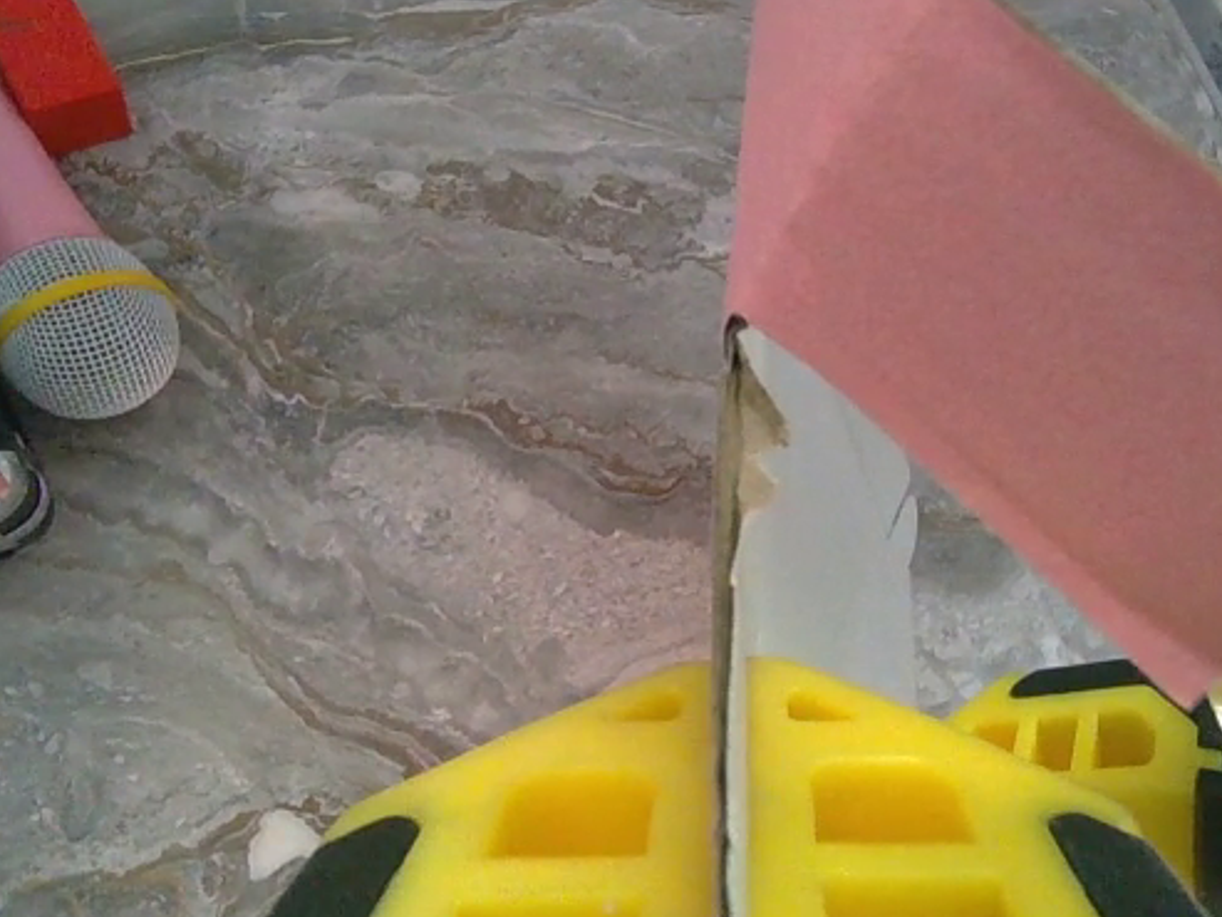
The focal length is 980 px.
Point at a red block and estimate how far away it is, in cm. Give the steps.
Pixel: (45, 48)
Edge pixels: (0, 76), (91, 25)
Size in pixels = √((91 − 0)² + (76 − 25)²) = 104 px
Physical size ≈ 3.3 cm
Depth = focal length × physical size / size in pixels = 980 × 3.3 / 104 = 31.1 cm
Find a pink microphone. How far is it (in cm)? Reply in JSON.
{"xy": [45, 254], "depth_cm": 28.6}
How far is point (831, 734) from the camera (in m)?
0.074
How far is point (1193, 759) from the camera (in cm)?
14.5
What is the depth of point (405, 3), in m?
0.417
